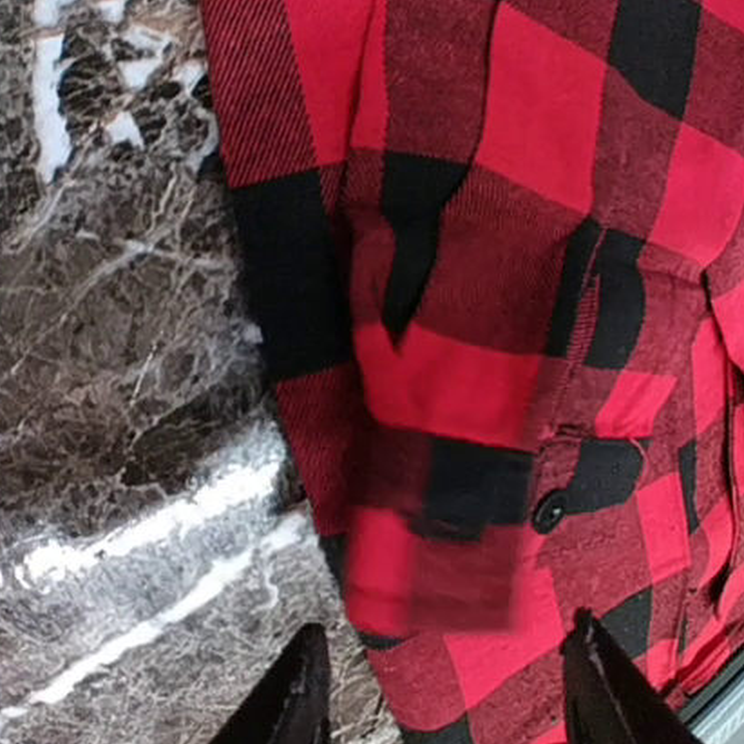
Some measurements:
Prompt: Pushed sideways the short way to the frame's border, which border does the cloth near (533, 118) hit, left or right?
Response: right

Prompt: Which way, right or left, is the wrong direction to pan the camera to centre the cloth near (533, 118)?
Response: left

